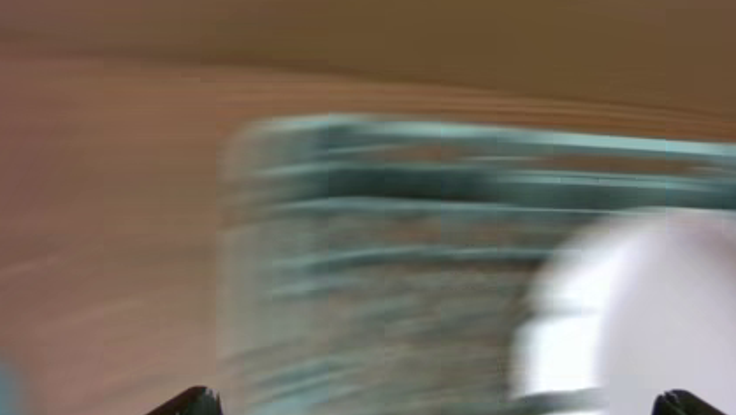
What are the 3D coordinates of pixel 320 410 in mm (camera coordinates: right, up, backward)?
(-28, -127, -361)

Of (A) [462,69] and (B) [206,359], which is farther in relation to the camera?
(A) [462,69]

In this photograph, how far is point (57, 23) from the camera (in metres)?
0.464

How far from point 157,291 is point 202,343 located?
0.047 metres

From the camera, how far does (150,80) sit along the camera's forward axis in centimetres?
46.1

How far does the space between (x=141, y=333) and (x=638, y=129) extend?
428 millimetres

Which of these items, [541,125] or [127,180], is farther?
[541,125]

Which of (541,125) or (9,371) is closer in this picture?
(9,371)

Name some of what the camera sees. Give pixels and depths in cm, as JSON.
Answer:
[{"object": "plate", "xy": [705, 356], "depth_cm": 38.6}]

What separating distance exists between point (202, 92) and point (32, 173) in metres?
0.128

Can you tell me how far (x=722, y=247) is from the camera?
1.401ft

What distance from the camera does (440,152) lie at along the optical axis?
45.2 cm

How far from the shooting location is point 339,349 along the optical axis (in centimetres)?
37.9

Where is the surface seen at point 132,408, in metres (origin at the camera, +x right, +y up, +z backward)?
(-0.138, -0.120, -0.355)

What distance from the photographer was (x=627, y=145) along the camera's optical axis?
47.6 cm

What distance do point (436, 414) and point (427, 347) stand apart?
43 millimetres

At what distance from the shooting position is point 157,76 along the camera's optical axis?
46.3 centimetres

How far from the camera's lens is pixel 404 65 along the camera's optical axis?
1.562ft
